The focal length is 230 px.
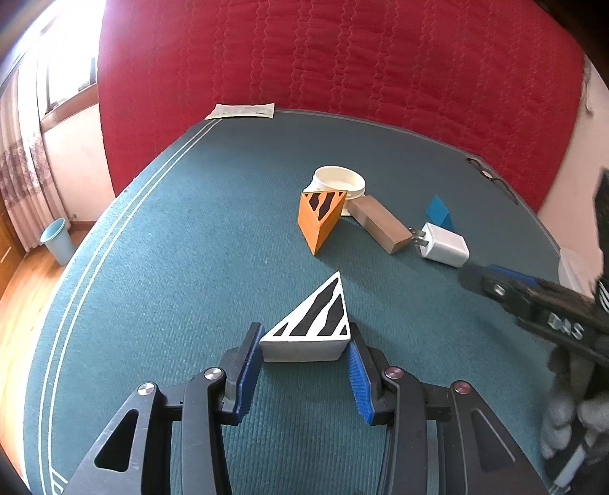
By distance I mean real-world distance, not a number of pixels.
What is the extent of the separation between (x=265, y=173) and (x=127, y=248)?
6.59 inches

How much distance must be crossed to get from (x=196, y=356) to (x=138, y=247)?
4.40 inches

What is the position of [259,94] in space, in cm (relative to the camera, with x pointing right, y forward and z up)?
(-11.6, 45.8, 43.0)

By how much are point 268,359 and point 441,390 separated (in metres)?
0.09

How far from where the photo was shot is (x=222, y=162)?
0.26 meters

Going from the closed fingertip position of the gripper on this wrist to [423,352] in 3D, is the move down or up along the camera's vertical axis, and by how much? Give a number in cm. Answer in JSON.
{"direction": "down", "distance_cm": 2.0}

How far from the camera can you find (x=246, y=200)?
0.21m

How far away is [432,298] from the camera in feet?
0.54

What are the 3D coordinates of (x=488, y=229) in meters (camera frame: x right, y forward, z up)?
(0.251, 0.251, 0.054)

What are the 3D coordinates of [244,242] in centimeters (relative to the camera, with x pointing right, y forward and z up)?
(-4.8, 17.7, 2.0)

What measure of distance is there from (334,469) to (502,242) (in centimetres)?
32.6

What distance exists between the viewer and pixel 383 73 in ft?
1.35

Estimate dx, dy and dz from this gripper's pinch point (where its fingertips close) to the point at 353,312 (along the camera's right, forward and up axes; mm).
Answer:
(30, 19, 7)

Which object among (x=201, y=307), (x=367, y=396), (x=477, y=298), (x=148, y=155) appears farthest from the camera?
(x=148, y=155)

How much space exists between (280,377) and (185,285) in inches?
3.45

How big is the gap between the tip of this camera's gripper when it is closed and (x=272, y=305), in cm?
2.8

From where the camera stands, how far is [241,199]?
0.698 ft

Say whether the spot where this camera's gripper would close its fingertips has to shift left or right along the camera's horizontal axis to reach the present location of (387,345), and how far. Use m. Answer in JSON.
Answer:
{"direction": "right", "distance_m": 0.051}

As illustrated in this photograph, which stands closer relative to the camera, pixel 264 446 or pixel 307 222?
pixel 264 446

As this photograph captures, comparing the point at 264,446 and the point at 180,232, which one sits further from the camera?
the point at 180,232

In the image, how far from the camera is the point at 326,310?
0.11 m

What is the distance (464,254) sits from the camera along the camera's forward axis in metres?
0.17

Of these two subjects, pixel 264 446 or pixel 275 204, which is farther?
pixel 275 204

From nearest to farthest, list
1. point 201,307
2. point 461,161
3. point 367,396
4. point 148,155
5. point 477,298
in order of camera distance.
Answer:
point 367,396 → point 201,307 → point 477,298 → point 461,161 → point 148,155

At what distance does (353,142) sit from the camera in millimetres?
355

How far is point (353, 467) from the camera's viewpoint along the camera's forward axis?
3.44 inches

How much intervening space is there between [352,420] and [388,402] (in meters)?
0.05
